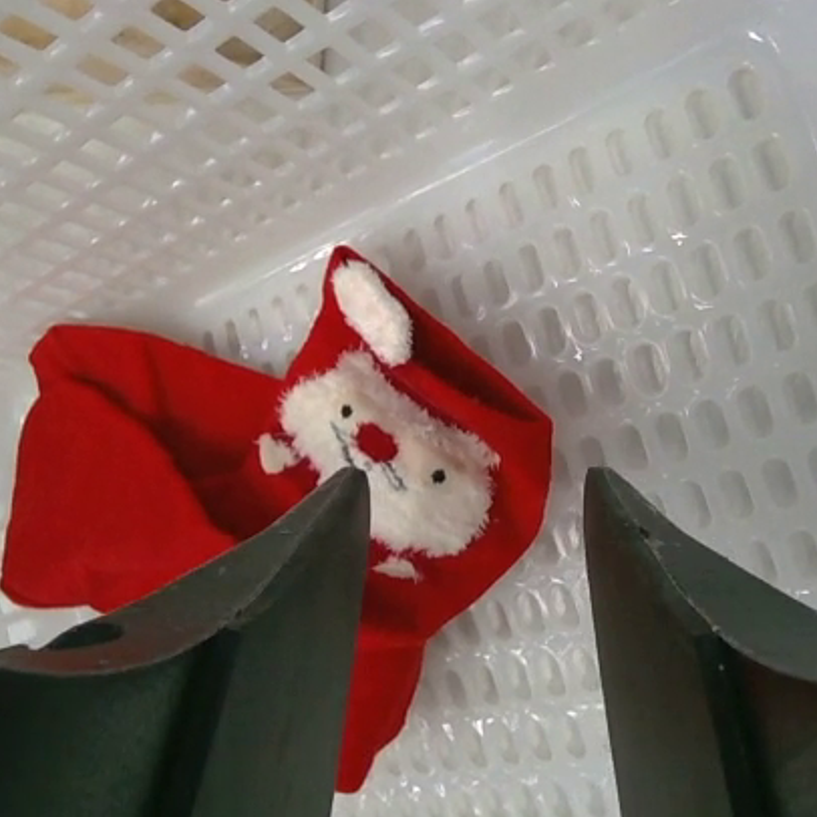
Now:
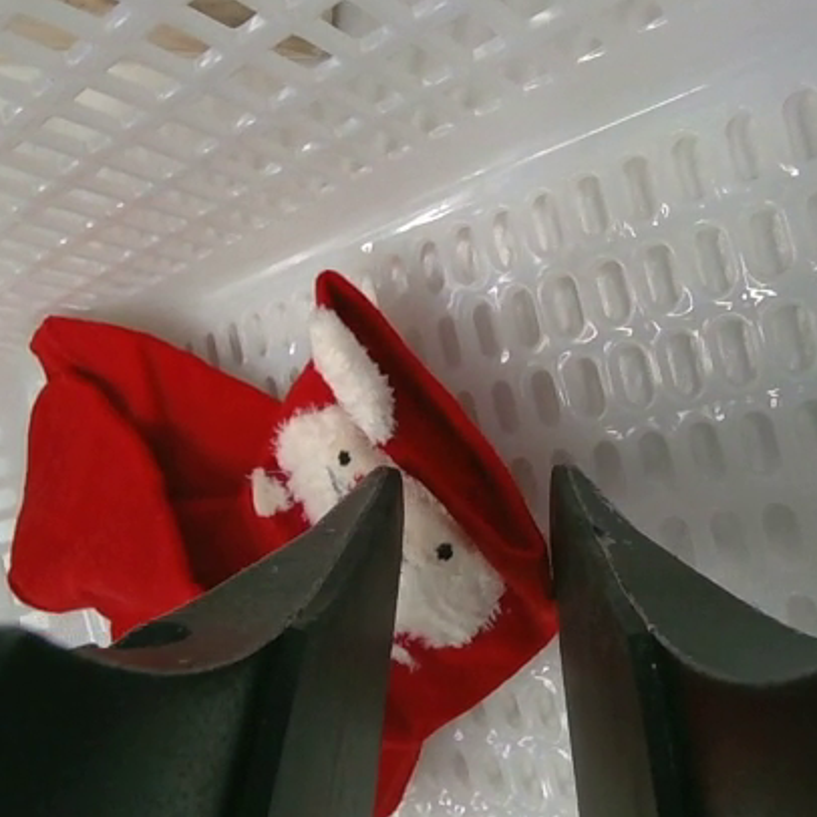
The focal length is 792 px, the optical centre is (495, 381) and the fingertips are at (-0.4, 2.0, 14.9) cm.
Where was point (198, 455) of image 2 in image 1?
[200, 439]
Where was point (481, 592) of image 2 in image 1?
[472, 505]
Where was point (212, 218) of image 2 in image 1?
[207, 228]
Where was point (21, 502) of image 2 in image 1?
[9, 511]
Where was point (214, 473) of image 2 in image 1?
[217, 452]
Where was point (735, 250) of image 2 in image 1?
[658, 210]
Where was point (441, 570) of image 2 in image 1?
[436, 491]
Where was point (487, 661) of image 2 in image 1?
[482, 563]
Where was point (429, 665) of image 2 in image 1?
[431, 572]
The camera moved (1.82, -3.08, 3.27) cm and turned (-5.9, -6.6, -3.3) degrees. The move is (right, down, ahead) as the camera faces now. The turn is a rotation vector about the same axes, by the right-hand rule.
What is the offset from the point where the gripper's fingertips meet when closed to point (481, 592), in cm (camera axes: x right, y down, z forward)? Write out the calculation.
Match in image 1: (472, 505)
Lens distortion: small
Without the rotation = (472, 505) rotated by (5.9, 6.6, 3.3) degrees = (558, 424)
Parallax in y = 424 - 592 = -168 px
Pixels from centre = 424 - 381 = 43 px
Depth = (focal length · move down - pixels from centre · move ahead) / parallax = (792 · (-3.08) - 43 · 3.27) / (-168) = (-2439.36 - 140.61) / (-168) = -2579.97 / (-168) = 15.4 cm
Right of the camera = (x - centre x) · depth / focal length = (481 - 495) · 15.4 / 792 = -0.3 cm
Down from the camera = (y - centre y) · depth / focal length = (592 - 381) · 15.4 / 792 = 4.1 cm
From the fingertips = (right, down, depth) - fingertips = (-0.3, 4.1, 15.4) - (-0.4, 2.0, 14.9) = (0.1, 2.1, 0.5) cm
If I closed now, would that point be between the fingertips? maybe
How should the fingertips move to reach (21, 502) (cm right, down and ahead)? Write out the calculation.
Match in image 1: (9, 511)
Lens distortion: small
Without the rotation = (9, 511) rotated by (5.9, 6.6, 3.3) degrees = (127, 399)
Parallax in x = 127 - 21 = 106 px
Pixels from centre = 127 - 495 = -368 px
Depth = (focal length · move right - pixels from centre · move ahead) / parallax = (792 · 1.82 - (-368) · 3.27) / 106 = (1441.44 - (-1203.36)) / 106 = 2644.8 / 106 = 25.0 cm
Right of the camera ≈ -15.2 cm
Down from the camera ≈ 3.9 cm
From the fingertips = (right, down, depth) - fingertips = (-15.2, 3.9, 25.0) - (-0.4, 2.0, 14.9) = (-14.8, 1.9, 10.1) cm
If I closed now, would that point be between the fingertips? no
